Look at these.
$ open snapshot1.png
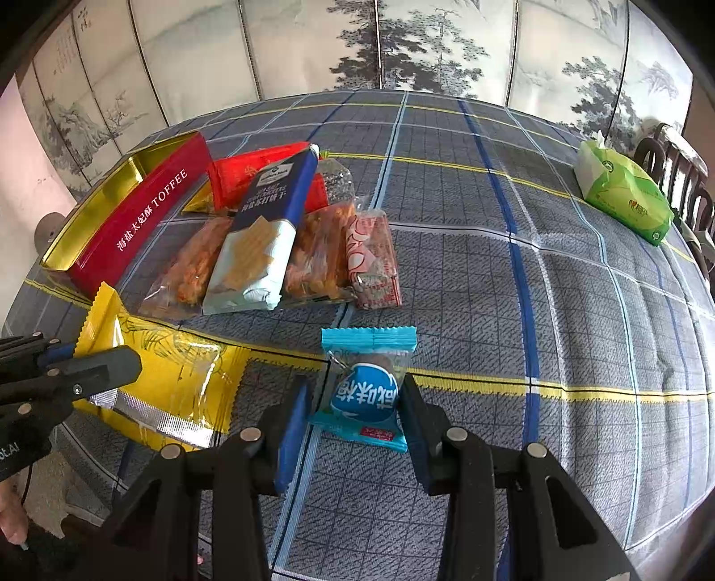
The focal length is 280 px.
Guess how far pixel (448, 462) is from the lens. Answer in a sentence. The camera is separated from pixel (448, 462) by 68 mm.
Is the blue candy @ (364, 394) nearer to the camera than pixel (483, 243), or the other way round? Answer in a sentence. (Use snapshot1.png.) Weighing pixel (483, 243) against the blue candy @ (364, 394) for camera distance, the nearer is the blue candy @ (364, 394).
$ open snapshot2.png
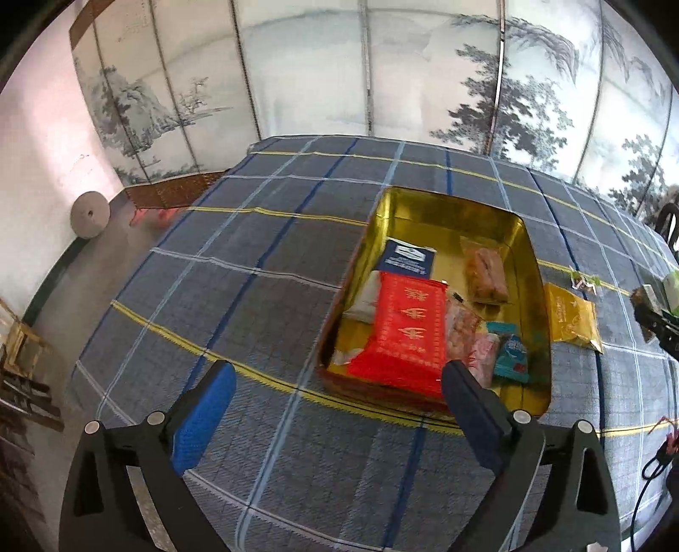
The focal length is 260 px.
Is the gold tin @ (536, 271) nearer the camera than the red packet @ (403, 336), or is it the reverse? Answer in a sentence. In the comparison between the gold tin @ (536, 271) and the red packet @ (403, 336), the closer to the camera is the red packet.
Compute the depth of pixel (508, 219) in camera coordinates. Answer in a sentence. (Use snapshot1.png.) Measured from the camera, pixel (508, 219) is 183 mm away.
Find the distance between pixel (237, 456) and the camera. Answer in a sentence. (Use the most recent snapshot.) From where the picture was taken, pixel (237, 456) is about 166 mm away.
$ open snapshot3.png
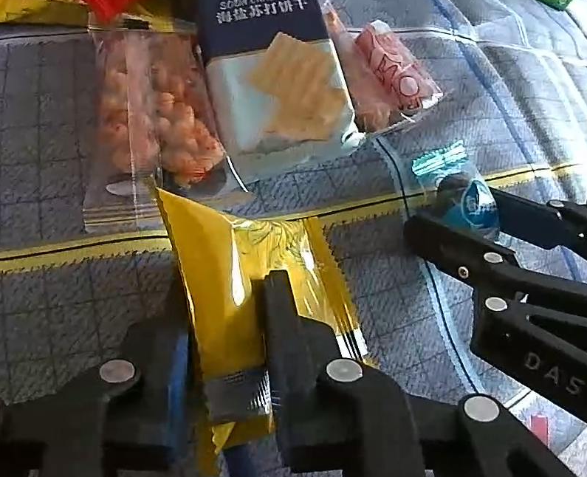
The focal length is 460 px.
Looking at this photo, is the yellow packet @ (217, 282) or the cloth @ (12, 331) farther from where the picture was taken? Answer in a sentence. Seen from the camera, of the yellow packet @ (217, 282) and the cloth @ (12, 331) the further one is the cloth.
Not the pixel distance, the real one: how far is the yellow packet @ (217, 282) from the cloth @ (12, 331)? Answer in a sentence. A straight line from the yellow packet @ (217, 282) to the cloth @ (12, 331) would be 79 mm long.
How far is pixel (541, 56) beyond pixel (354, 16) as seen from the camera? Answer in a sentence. Compared with pixel (354, 16), pixel (541, 56) is farther from the lens by 72 mm.
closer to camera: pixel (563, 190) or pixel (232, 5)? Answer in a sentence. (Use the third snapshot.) Measured from the camera, the closer of pixel (563, 190) and pixel (232, 5) is pixel (232, 5).
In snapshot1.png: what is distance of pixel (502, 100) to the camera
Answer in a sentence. The depth of pixel (502, 100) is 703 mm.
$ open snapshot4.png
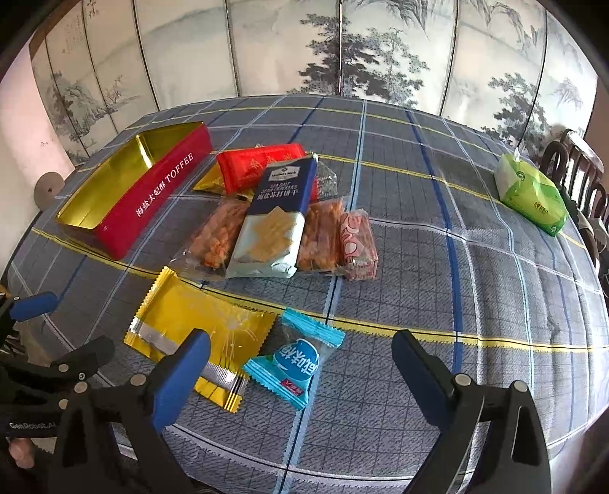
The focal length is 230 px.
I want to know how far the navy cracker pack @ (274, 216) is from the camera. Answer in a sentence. The camera depth at the navy cracker pack @ (274, 216) is 176 mm.
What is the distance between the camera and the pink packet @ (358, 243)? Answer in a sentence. Along the camera's viewing axis, the pink packet @ (358, 243) is 163 mm out.
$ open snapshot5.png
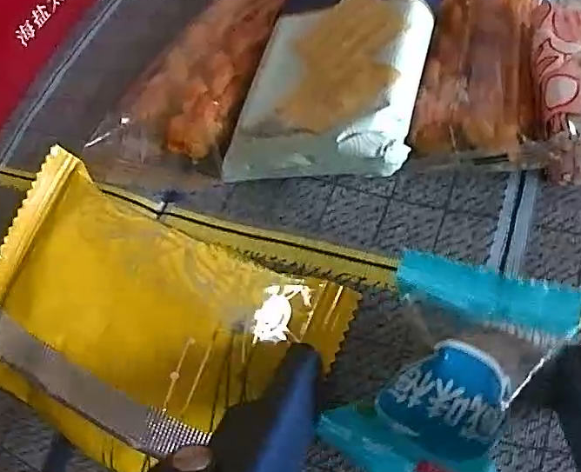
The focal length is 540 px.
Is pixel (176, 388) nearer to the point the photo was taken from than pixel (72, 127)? Yep
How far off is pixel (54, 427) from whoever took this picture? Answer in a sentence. In camera coordinates, pixel (54, 427) has a depth of 140 mm.
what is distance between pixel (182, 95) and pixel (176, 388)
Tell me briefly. Straight-line distance, pixel (182, 95) to pixel (176, 388): 89 mm.
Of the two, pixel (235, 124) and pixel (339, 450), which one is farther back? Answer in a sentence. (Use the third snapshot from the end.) Comparing pixel (235, 124) with pixel (339, 450), the object at greater depth is pixel (235, 124).
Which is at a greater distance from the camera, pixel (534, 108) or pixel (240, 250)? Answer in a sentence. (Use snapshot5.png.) In terms of distance to the camera, between pixel (534, 108) and pixel (240, 250) the larger belongs to pixel (240, 250).
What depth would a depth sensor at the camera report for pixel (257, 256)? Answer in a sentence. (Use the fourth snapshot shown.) Along the camera's viewing axis, pixel (257, 256) is 166 mm out.
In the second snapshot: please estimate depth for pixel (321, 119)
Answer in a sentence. The estimated depth of pixel (321, 119) from the camera is 931 mm.
